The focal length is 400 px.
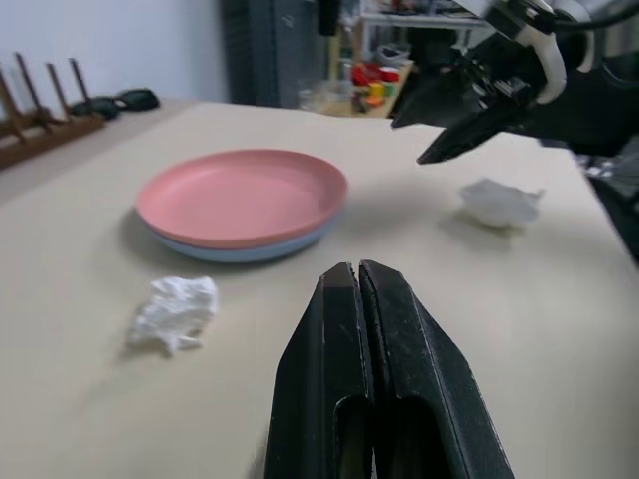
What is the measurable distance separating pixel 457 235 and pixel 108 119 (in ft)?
1.823

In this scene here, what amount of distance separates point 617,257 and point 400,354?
0.373 m

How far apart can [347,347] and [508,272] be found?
0.968 ft

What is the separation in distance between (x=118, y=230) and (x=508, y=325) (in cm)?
33.3

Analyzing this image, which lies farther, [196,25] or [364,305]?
[196,25]

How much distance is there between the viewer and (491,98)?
302 mm

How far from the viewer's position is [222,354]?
24.7cm

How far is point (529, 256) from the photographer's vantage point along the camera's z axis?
33.7 centimetres

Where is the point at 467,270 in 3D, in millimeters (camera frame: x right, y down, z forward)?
(121, 24, 319)

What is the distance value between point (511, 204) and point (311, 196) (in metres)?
0.188

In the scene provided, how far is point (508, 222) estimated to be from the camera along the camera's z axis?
361 millimetres

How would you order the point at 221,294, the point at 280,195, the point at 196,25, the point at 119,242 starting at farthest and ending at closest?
the point at 196,25 → the point at 280,195 → the point at 119,242 → the point at 221,294

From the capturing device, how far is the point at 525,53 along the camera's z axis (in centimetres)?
27.9

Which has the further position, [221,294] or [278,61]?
[278,61]

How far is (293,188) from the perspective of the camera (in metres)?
0.411

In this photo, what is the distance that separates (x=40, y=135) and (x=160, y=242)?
319mm

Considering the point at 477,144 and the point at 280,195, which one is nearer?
the point at 477,144

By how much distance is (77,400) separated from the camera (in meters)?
0.219

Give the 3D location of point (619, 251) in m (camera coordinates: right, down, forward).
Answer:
(0.270, 0.009, 0.348)

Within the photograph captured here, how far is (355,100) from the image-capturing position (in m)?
1.300

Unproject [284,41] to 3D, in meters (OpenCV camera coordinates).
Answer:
(-0.094, -0.545, 1.065)

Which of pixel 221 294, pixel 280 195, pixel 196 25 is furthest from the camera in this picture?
pixel 196 25

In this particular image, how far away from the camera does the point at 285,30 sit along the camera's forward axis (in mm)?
1058
